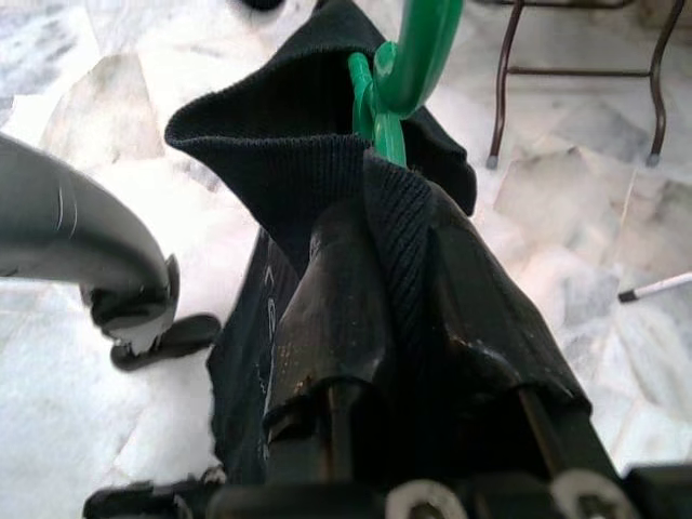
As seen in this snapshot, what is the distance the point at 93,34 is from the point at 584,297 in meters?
1.390

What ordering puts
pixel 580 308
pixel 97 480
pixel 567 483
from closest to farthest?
pixel 567 483 < pixel 97 480 < pixel 580 308

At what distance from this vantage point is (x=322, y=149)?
0.090 metres

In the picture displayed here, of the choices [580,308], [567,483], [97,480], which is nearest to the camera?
[567,483]

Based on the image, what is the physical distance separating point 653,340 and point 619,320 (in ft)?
0.265

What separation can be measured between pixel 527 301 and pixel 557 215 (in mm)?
1096

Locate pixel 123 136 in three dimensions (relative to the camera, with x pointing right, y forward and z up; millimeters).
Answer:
(-522, 1013, 279)

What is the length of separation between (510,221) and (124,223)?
860 millimetres

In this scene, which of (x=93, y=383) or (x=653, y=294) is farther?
(x=653, y=294)

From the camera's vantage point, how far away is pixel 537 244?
1.003 m

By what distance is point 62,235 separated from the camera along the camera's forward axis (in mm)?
325

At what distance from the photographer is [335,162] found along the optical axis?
0.091 metres

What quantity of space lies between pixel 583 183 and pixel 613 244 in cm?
17.5

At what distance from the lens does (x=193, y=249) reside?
0.898 metres

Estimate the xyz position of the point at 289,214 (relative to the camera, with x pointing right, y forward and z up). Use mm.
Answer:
(-14, 106, 10)

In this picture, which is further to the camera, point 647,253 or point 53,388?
point 647,253

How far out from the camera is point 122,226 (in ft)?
1.307

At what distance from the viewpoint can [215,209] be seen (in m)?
0.946

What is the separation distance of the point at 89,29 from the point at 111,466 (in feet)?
3.547

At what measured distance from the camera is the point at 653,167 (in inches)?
44.86

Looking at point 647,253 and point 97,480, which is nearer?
point 97,480

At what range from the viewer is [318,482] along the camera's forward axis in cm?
6.0

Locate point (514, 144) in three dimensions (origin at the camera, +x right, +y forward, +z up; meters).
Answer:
(0.435, 1.119, 0.287)
